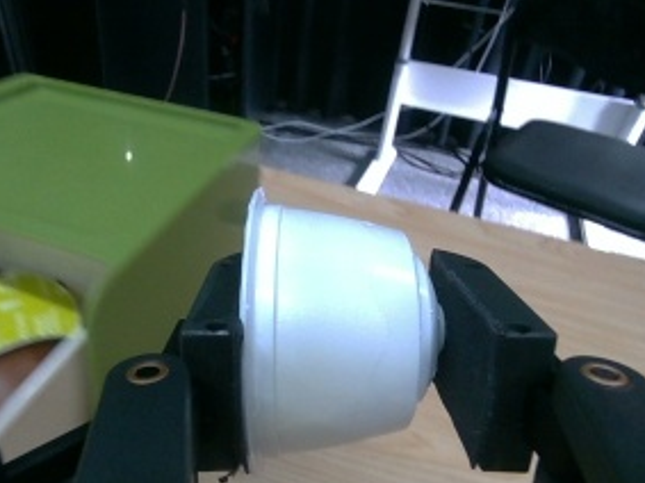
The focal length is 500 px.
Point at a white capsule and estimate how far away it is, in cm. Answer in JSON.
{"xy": [333, 326], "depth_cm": 8.1}
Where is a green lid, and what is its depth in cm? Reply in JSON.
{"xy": [30, 162], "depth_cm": 19.2}
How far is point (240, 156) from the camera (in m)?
0.214
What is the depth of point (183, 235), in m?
0.177
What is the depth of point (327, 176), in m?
1.801
